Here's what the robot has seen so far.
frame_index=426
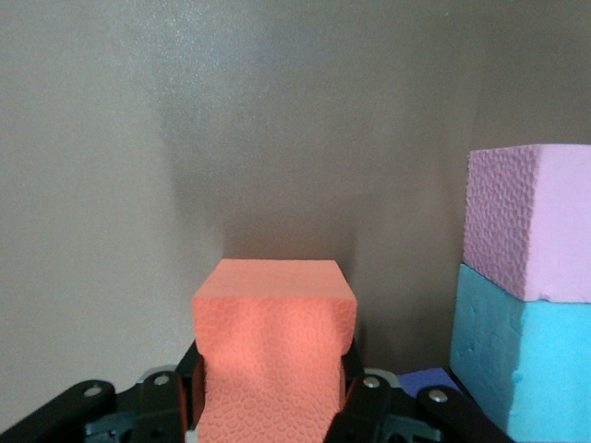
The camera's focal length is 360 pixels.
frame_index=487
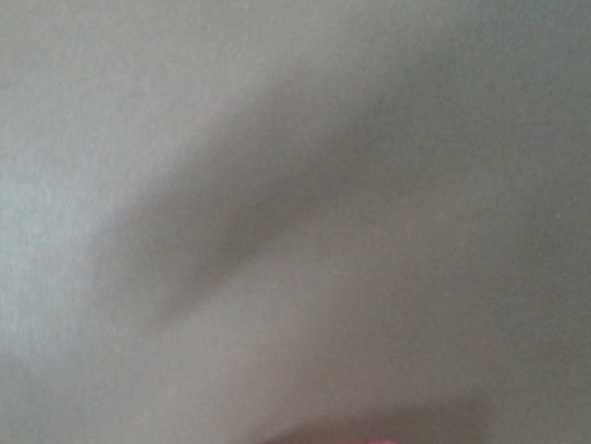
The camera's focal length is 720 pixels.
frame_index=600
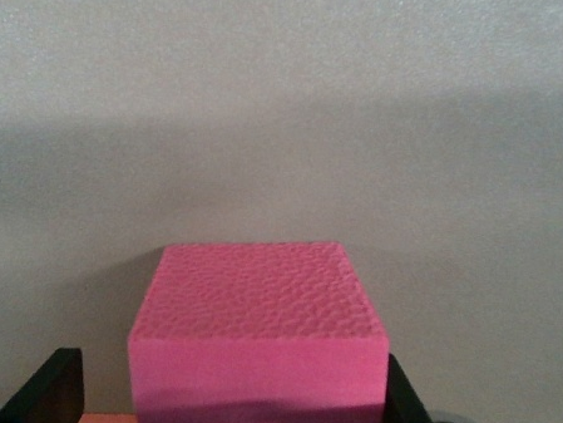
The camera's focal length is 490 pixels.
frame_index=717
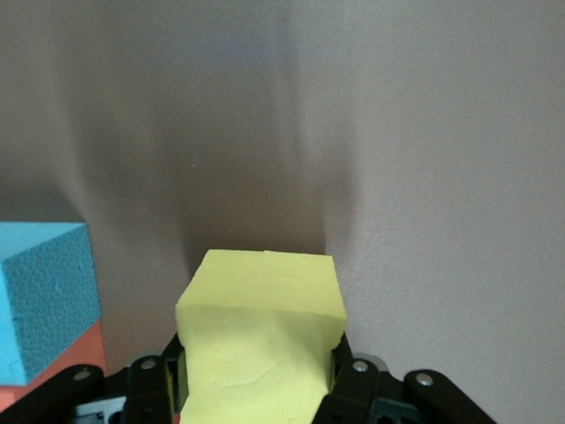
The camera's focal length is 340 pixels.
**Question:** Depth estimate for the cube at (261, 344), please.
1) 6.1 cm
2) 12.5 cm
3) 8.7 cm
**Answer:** 2) 12.5 cm

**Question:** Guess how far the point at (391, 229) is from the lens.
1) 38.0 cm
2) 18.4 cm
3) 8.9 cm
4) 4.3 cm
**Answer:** 2) 18.4 cm

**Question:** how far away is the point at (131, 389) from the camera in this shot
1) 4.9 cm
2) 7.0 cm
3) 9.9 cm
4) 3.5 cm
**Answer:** 3) 9.9 cm

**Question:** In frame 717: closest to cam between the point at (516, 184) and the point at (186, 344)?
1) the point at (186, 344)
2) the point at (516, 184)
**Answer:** 1) the point at (186, 344)

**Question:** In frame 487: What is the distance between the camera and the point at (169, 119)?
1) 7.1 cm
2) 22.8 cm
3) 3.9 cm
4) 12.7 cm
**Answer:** 2) 22.8 cm

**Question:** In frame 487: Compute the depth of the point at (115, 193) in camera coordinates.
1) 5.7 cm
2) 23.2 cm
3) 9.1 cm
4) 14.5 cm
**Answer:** 2) 23.2 cm

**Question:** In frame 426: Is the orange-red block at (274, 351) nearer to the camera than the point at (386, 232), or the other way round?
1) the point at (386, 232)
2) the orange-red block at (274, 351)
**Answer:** 2) the orange-red block at (274, 351)

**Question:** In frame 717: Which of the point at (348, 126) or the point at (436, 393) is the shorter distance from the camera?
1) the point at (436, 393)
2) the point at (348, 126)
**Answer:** 1) the point at (436, 393)

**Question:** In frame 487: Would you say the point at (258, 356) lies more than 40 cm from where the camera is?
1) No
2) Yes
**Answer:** 1) No

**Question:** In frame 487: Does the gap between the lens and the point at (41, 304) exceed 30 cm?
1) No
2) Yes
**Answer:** 1) No

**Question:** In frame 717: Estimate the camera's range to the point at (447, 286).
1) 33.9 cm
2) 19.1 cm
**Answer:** 2) 19.1 cm

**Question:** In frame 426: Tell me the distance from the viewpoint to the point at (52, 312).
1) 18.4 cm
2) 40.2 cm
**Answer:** 1) 18.4 cm

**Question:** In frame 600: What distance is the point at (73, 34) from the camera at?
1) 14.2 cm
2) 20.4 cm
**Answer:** 1) 14.2 cm

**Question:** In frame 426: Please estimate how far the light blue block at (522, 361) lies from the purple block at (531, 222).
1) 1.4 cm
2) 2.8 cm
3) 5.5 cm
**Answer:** 3) 5.5 cm

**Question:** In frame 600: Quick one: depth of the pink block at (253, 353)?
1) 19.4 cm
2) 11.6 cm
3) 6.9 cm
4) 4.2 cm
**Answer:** 2) 11.6 cm

